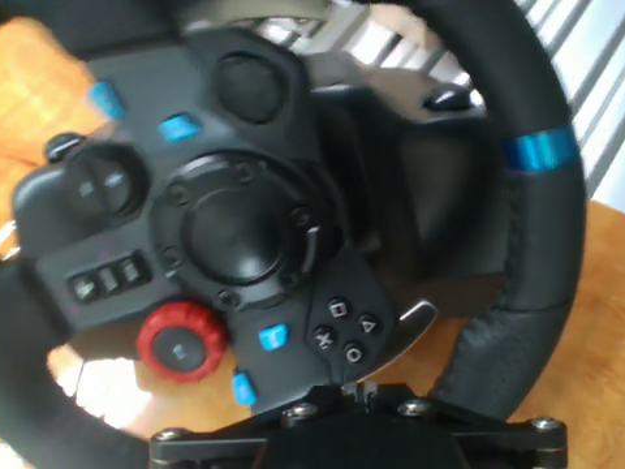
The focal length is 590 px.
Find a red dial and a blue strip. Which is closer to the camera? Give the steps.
Red dial: at (180, 343), depth ≈ 24.7 cm
Blue strip: at (539, 151), depth ≈ 21.8 cm
Comparison: 21.8 < 24.7
Closer to the camera: blue strip
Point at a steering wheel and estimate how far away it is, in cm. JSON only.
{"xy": [210, 167], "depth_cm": 23.2}
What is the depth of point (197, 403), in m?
0.38
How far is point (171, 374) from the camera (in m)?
0.25
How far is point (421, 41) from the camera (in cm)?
49.6
